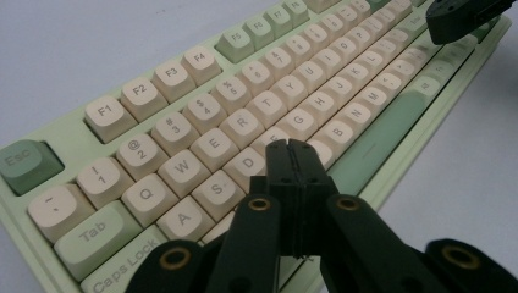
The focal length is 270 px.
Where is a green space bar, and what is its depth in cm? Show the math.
Location: (353, 170)
Opposite edges: (366, 131), (390, 152)
Span in the image = √((390 - 366)² + (152 - 131)²) = 32 px
Actual span ≈ 1.6 cm
Depth = focal length × actual span / span in the image = 270 × 1.6 / 32 = 13.5 cm
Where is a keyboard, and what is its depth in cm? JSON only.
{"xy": [326, 73], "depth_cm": 16.6}
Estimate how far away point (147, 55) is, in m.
0.201
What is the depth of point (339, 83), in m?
0.159
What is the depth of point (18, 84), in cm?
17.7
